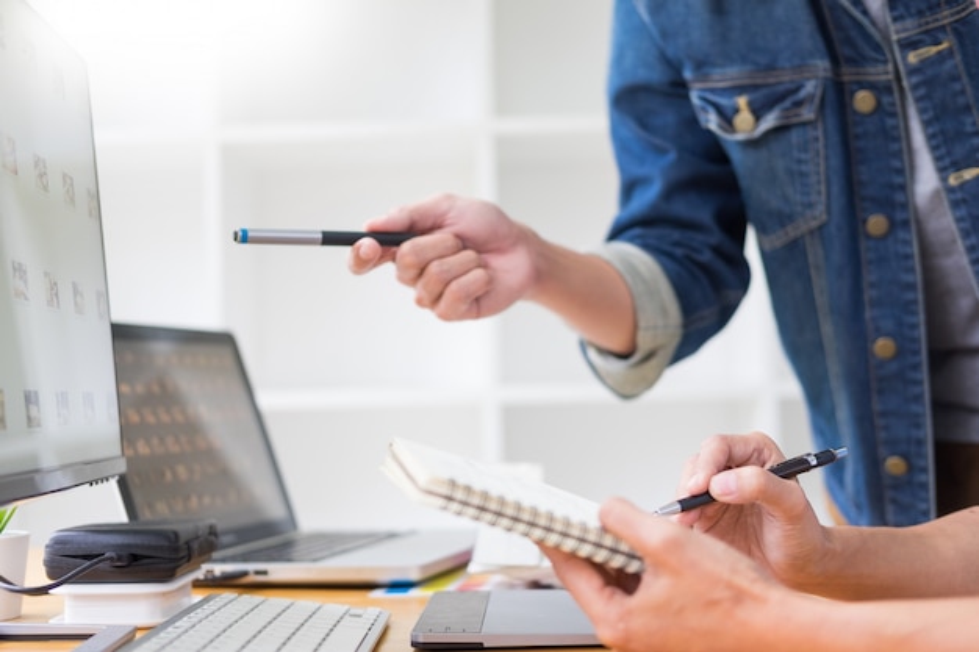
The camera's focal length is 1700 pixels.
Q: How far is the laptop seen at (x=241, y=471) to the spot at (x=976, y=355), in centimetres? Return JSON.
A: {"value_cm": 67}
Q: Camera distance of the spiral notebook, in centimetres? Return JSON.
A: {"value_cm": 96}
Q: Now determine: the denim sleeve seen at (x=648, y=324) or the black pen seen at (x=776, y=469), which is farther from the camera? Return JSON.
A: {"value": "denim sleeve"}
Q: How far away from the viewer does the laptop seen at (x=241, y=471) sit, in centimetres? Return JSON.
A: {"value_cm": 157}
